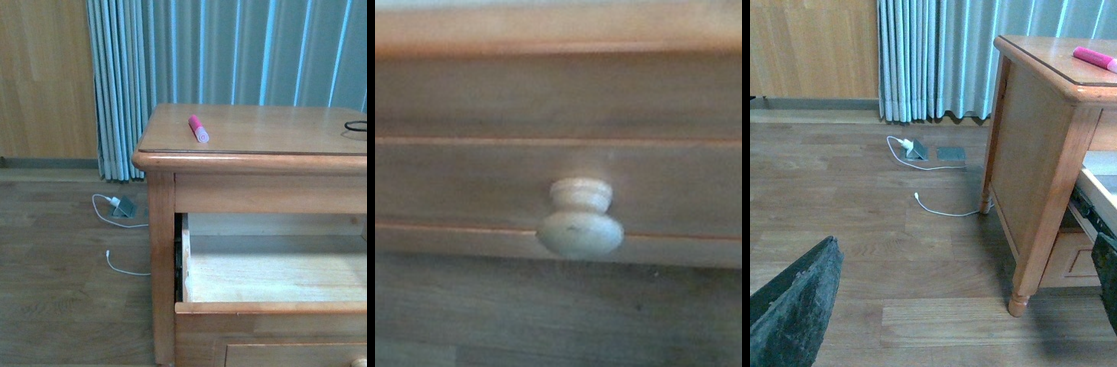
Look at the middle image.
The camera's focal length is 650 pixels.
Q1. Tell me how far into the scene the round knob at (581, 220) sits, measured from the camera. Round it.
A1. 7 inches

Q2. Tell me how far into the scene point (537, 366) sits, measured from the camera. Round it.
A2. 20 inches

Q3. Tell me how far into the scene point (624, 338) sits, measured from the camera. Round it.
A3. 20 inches

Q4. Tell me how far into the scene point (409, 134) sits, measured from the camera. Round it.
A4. 7 inches

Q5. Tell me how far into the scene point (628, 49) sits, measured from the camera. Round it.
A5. 5 inches

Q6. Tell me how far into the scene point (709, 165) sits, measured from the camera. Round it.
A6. 7 inches

